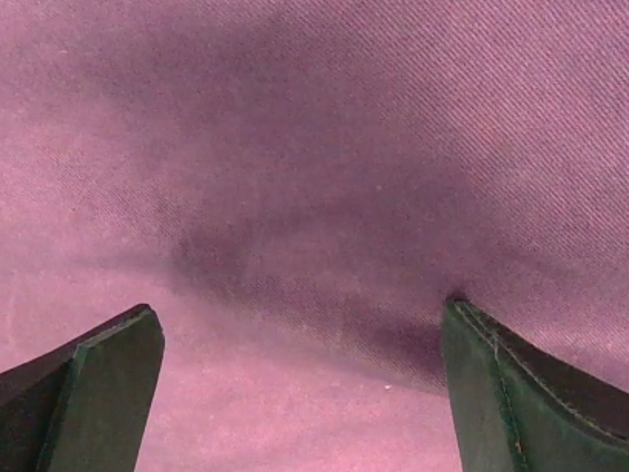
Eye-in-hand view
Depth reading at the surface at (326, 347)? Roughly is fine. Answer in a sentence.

It's about 0.16 meters away.

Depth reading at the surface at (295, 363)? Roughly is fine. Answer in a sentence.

It's about 0.17 meters away.

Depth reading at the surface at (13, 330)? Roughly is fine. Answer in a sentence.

It's about 0.19 meters away.

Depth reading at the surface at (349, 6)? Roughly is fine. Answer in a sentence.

It's about 0.10 meters away.

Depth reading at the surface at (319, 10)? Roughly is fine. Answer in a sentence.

It's about 0.11 meters away.

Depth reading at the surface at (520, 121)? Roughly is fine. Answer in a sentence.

It's about 0.11 meters away.

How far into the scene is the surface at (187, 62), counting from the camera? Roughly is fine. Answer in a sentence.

It's 0.12 meters away.

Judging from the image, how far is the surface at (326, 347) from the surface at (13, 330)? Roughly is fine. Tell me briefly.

About 0.10 meters, straight-line.

